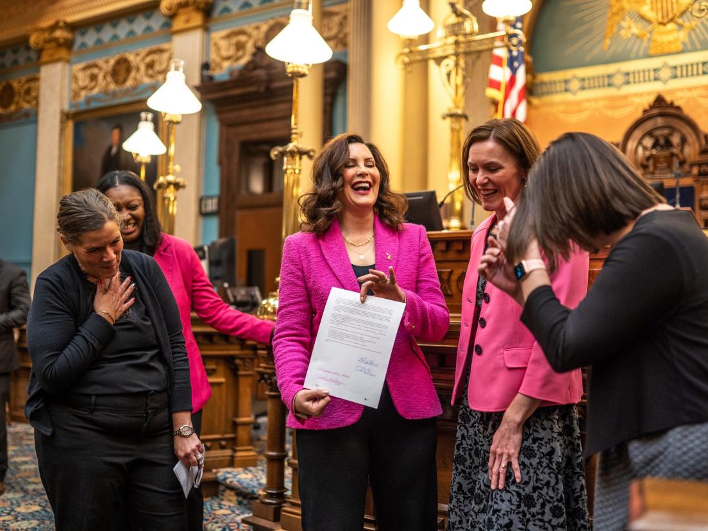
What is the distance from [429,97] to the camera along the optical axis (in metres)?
7.22

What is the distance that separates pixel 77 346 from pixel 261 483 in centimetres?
259

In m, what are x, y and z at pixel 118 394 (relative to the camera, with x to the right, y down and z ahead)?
(-0.65, 0.35, 2.01)

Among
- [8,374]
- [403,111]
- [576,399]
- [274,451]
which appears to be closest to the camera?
[576,399]

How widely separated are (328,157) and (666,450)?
46.5 inches

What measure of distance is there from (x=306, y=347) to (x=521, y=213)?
762 millimetres

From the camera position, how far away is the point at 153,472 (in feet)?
6.79

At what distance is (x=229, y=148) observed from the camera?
31.6 ft

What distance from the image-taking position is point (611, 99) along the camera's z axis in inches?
319

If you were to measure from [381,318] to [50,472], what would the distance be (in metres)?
1.00

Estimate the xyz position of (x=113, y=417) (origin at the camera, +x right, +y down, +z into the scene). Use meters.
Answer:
(-0.65, 0.41, 1.99)

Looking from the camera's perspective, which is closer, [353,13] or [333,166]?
[333,166]

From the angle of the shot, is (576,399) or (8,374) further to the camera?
(8,374)

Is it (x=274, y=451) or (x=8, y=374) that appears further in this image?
(x=8, y=374)

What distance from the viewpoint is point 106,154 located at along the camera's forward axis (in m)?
10.9

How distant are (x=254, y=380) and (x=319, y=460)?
14.2 ft

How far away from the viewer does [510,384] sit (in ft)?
5.76

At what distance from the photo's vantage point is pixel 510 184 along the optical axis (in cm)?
191

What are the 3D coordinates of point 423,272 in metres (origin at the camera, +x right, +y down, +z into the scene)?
(0.19, 0.02, 2.07)

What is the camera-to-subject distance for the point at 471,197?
2065mm

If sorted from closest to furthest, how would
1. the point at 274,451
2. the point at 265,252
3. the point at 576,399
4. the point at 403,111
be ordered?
the point at 576,399, the point at 274,451, the point at 403,111, the point at 265,252

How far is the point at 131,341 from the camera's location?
2075 millimetres

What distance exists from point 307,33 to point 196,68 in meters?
6.96
